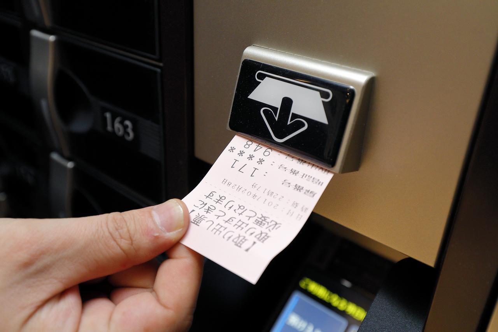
> Measured side to side, is the pink receipt larger than 3 cm? Answer in JSON.
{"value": true}
> camera to the pink receipt distance pls
Report lengths in cm. Answer in JSON.
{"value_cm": 32.8}
